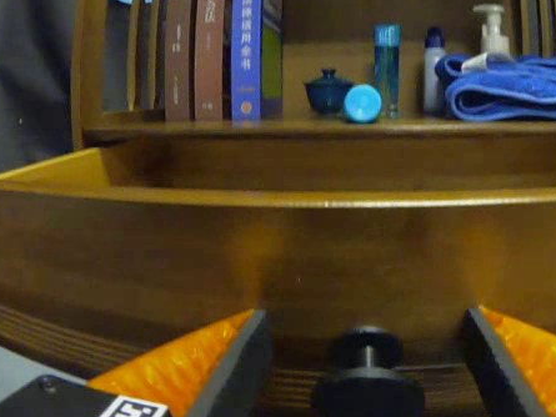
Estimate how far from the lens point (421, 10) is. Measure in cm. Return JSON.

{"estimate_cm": 55}

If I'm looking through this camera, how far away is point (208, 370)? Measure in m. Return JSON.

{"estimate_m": 0.11}

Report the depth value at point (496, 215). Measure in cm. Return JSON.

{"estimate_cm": 12}

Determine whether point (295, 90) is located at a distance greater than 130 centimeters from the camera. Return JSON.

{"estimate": false}

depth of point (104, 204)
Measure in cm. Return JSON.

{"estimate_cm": 15}

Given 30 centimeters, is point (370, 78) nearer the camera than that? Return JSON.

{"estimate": false}

